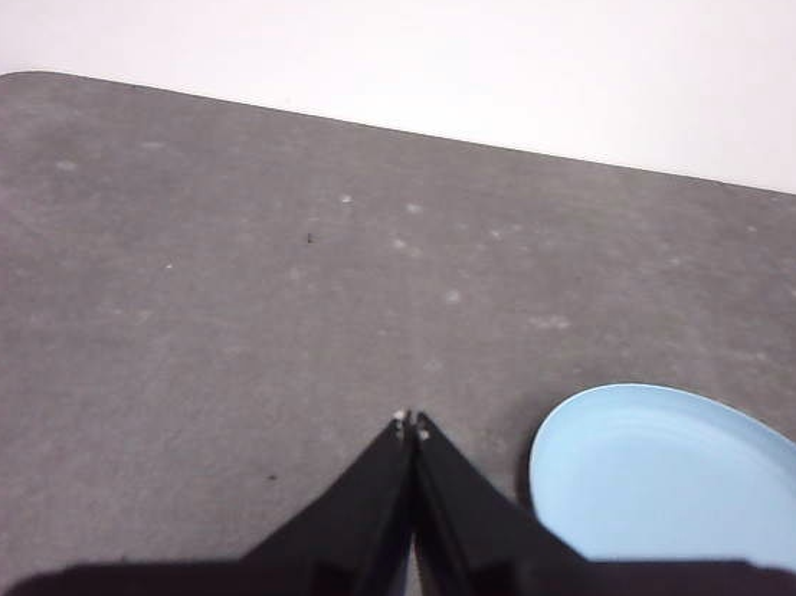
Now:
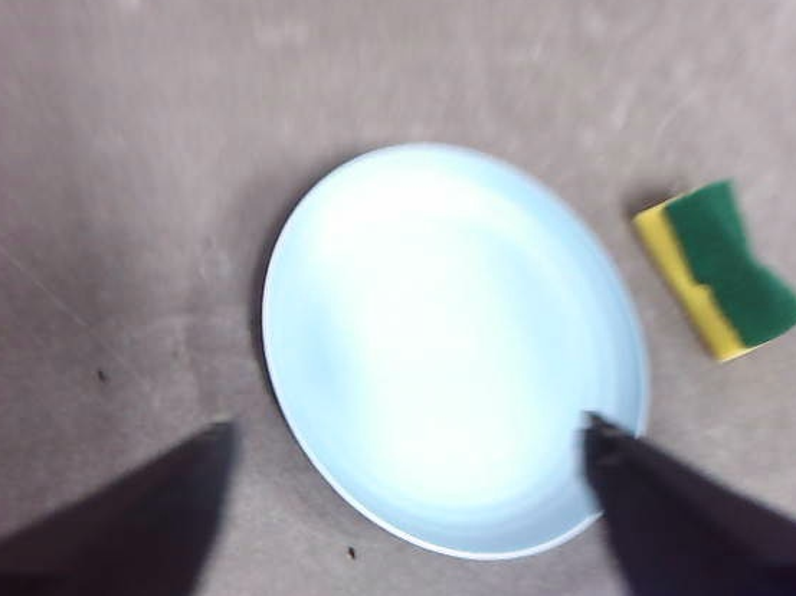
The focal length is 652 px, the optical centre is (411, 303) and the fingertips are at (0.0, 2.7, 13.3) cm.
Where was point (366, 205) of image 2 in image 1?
[614, 421]
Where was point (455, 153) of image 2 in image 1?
[691, 395]
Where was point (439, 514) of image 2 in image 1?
out of view
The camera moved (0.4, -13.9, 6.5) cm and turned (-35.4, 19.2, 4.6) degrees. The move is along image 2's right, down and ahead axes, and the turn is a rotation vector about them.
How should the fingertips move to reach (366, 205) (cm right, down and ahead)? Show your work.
Same point in image 1: (614, 421)
Lens distortion: small
Corrected for the turn = (614, 421) rotated by (35.4, -19.2, -4.6) degrees = (382, -11)
Parallax in y = -11 - 205 = -216 px
Pixels from centre = -11 - 303 = -314 px
Depth = (focal length * move down - pixels from centre * move ahead) / parallax = (652 * (-13.9) - (-314) * 6.5) / (-216) = (-9062.8 - (-2041)) / (-216) = -7021.8 / (-216) = 32.5 cm
Right of the camera = (x - centre x) * depth / focal length = (366 - 411) * 32.5 / 652 = -2.2 cm
Down from the camera = (y - centre y) * depth / focal length = (205 - 303) * 32.5 / 652 = -4.9 cm
From the fingertips = (right, down, depth) - fingertips = (-2.2, -4.9, 32.5) - (0.0, 2.7, 13.3) = (-2.2, -7.6, 19.2) cm
Between the fingers? no
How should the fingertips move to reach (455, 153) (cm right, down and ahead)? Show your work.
Same point in image 1: (691, 395)
Lens distortion: small
Corrected for the turn = (691, 395) rotated by (35.4, -19.2, -4.6) degrees = (458, -44)
Parallax in y = -44 - 153 = -197 px
Pixels from centre = -44 - 303 = -347 px
Depth = (focal length * move down - pixels from centre * move ahead) / parallax = (652 * (-13.9) - (-347) * 6.5) / (-197) = (-9062.8 - (-2255.5)) / (-197) = -6807.3 / (-197) = 34.6 cm
Right of the camera = (x - centre x) * depth / focal length = (455 - 411) * 34.6 / 652 = 2.3 cm
Down from the camera = (y - centre y) * depth / focal length = (153 - 303) * 34.6 / 652 = -8.0 cm
From the fingertips = (right, down, depth) - fingertips = (2.3, -8.0, 34.6) - (0.0, 2.7, 13.3) = (2.3, -10.7, 21.3) cm
Between the fingers? no
